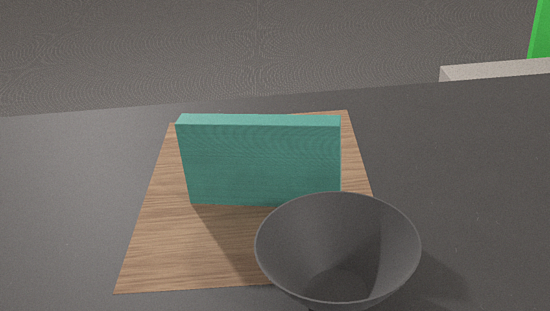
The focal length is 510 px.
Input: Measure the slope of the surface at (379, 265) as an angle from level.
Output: Approx. 53 deg.
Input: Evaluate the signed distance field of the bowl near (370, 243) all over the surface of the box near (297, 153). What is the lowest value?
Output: Approx. 6.5 centimeters.
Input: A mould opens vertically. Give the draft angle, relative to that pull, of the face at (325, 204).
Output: Approx. 29 deg.
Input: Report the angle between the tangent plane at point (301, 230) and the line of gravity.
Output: Approx. 34 deg.
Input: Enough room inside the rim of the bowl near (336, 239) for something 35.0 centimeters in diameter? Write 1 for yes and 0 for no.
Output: 0
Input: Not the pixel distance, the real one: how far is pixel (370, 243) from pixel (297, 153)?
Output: Approx. 15.2 centimeters.
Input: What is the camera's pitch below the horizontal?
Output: Approx. 32 deg.
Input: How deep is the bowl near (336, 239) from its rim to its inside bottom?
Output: Approx. 7.6 centimeters.
